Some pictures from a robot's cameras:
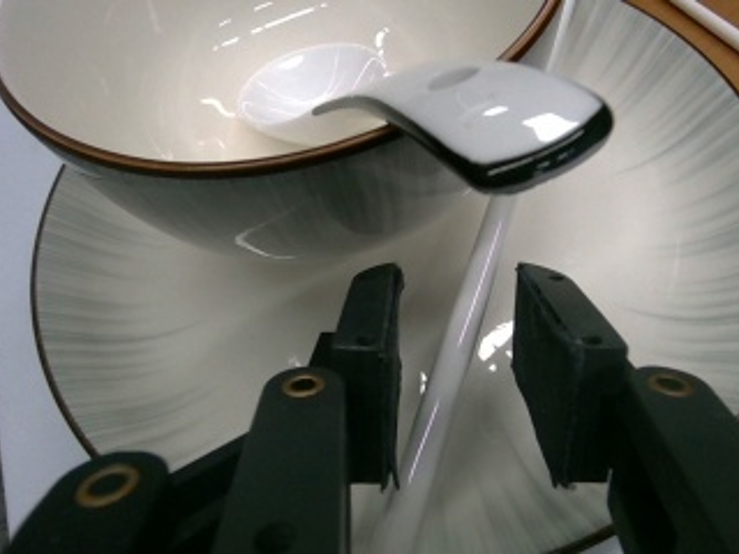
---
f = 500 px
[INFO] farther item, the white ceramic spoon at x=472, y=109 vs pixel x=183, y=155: pixel x=183, y=155
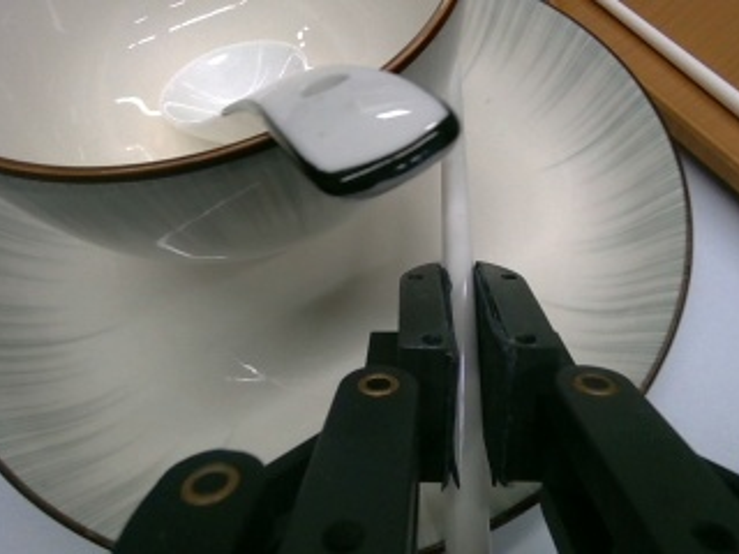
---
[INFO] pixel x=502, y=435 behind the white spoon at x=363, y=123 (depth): 2.2 cm
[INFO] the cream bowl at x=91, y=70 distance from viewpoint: 12.8 cm
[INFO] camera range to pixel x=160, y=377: 13.1 cm
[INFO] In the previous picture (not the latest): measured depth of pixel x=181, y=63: 13.1 cm
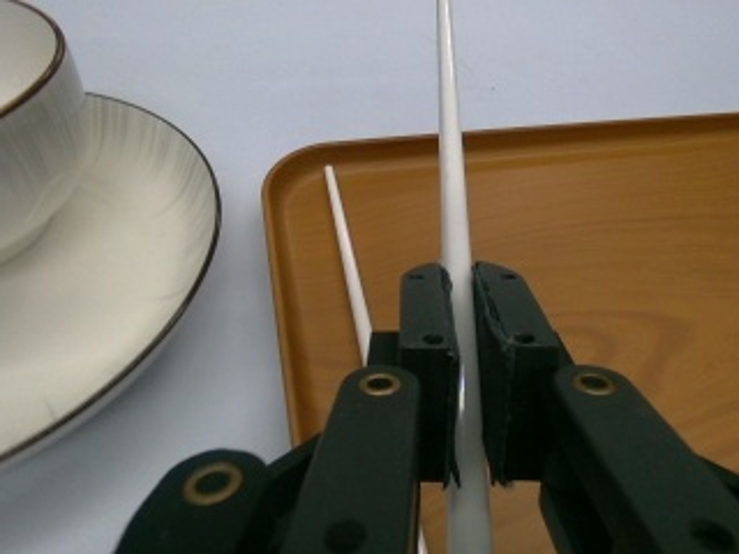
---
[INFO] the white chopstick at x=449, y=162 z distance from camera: 14.5 cm
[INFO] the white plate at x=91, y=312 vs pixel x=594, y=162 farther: pixel x=594, y=162
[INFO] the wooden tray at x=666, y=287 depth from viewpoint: 20.4 cm
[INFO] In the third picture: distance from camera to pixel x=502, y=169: 25.1 cm
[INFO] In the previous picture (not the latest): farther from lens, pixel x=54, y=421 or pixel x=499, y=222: pixel x=499, y=222
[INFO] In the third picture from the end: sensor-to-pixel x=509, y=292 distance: 12.6 cm
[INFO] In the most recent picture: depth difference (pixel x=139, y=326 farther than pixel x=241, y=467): 11.6 cm
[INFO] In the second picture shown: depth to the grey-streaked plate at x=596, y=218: 13.3 cm
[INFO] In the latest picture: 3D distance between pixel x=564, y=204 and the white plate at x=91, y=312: 20.4 cm
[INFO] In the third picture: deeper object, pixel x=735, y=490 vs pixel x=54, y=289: pixel x=54, y=289
